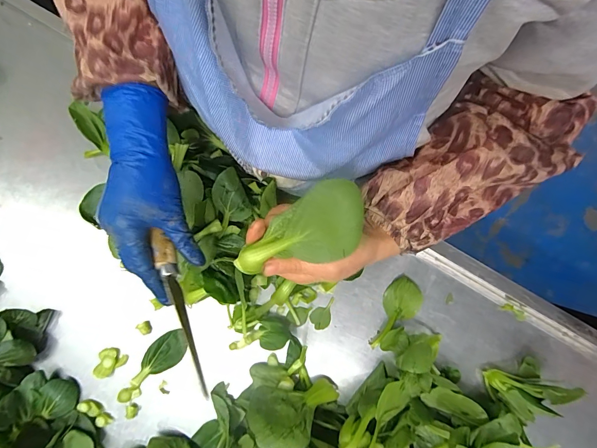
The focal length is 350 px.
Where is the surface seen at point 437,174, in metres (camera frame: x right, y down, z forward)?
(0.113, -0.040, 0.284)

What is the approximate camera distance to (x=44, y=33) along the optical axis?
506 millimetres

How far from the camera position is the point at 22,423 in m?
0.39

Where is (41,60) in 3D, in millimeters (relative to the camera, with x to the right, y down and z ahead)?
(-359, -228, 502)

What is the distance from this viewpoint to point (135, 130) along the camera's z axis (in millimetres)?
308

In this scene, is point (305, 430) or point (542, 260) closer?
point (305, 430)

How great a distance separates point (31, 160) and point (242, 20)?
418 millimetres

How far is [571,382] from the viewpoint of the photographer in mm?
415

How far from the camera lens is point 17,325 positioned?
412mm

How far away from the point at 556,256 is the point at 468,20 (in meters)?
1.45

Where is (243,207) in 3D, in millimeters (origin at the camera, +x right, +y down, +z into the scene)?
(-63, -19, 405)

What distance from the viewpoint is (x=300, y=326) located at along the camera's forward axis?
0.43m

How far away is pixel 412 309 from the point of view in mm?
423

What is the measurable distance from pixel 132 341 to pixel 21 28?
47.4 cm

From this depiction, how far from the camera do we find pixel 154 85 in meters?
0.32

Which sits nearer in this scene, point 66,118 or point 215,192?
point 215,192

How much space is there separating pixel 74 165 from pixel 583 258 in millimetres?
1601

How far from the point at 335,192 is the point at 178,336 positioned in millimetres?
300

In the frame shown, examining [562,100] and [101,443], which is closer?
[562,100]

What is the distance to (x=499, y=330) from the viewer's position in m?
0.43

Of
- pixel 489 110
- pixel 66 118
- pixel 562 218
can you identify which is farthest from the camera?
pixel 562 218

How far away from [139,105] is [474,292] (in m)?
0.43

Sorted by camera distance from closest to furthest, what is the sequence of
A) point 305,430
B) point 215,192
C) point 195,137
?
point 305,430, point 215,192, point 195,137
